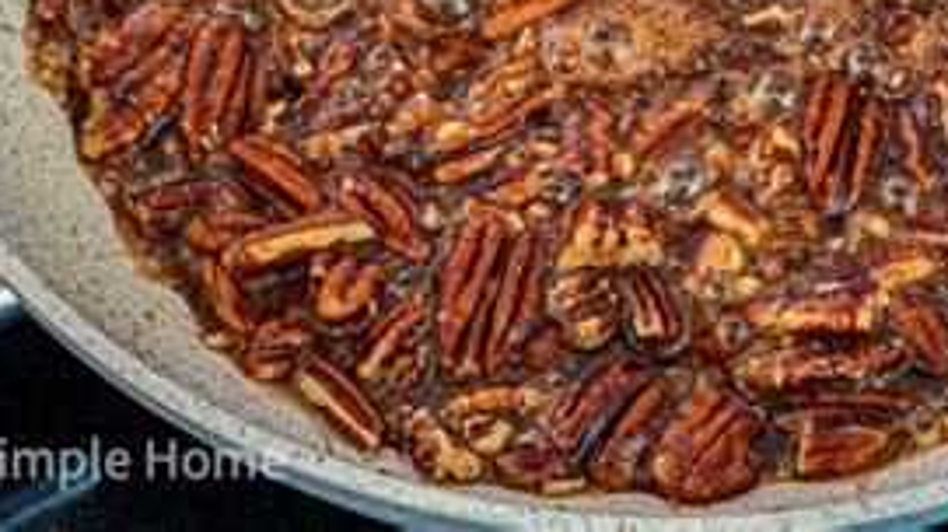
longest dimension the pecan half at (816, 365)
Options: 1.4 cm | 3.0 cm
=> 3.0 cm
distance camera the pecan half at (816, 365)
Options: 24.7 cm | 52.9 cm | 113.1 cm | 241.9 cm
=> 52.9 cm
